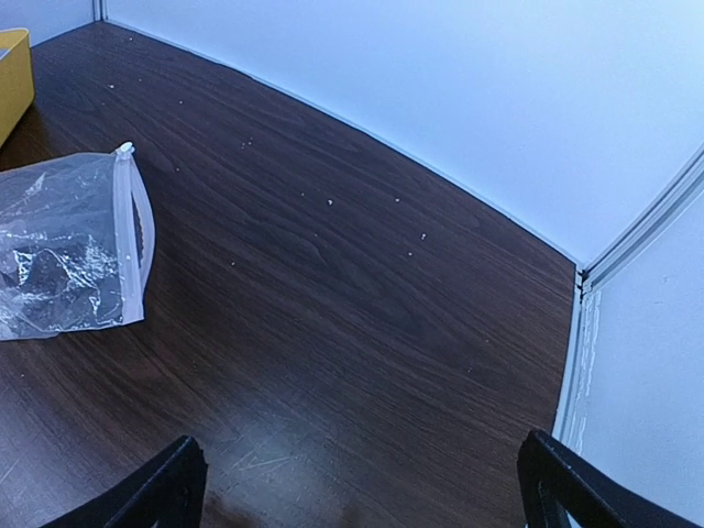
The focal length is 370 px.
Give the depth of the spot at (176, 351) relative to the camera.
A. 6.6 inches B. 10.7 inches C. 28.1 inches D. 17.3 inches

B

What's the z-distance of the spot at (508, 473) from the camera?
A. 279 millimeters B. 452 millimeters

A

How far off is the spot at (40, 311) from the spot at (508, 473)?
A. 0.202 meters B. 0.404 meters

B

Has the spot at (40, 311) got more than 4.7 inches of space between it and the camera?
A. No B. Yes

B

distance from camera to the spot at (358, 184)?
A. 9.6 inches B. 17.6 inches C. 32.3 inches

B

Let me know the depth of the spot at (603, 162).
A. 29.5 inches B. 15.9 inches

B

